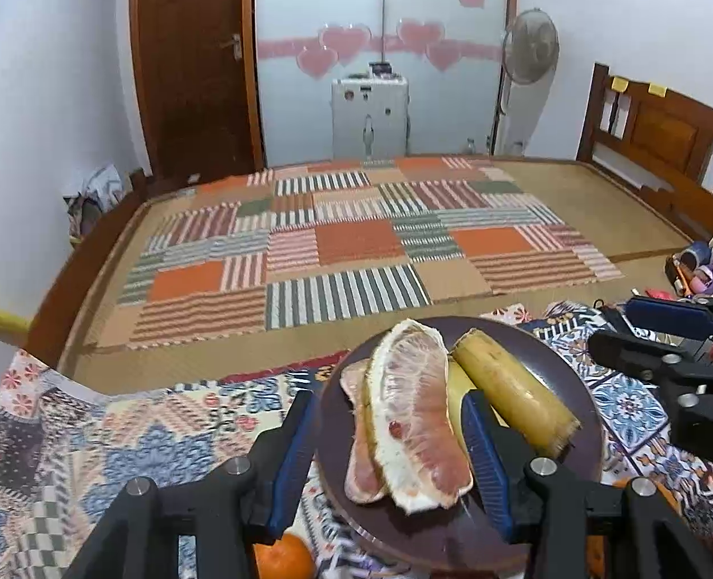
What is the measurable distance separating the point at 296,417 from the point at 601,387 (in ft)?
0.875

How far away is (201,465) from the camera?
0.213m

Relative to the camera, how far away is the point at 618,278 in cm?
65.1

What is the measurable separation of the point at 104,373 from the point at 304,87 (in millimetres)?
1742

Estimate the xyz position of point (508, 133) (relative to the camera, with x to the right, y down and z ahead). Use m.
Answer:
(0.890, -0.961, 1.827)

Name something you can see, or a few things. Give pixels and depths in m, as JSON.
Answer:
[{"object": "pomelo", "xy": [419, 427], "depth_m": 0.176}, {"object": "dark plate", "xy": [581, 398], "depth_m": 0.205}, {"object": "patterned cloth", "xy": [124, 444], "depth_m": 0.223}]

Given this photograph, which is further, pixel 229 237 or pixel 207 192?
pixel 207 192

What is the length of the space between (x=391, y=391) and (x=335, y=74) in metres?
1.955

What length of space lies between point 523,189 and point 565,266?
1.443ft

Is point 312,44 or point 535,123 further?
point 535,123

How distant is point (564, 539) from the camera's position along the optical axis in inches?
1.69

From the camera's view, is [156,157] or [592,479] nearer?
[592,479]

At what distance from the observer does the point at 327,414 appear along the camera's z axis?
219 mm

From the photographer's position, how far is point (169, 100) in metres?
2.003

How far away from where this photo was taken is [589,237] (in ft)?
2.595

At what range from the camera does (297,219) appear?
2.867 ft

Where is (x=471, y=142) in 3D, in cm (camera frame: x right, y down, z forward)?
(70.9, -95.3, 202.4)

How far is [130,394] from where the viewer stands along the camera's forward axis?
1.557 ft
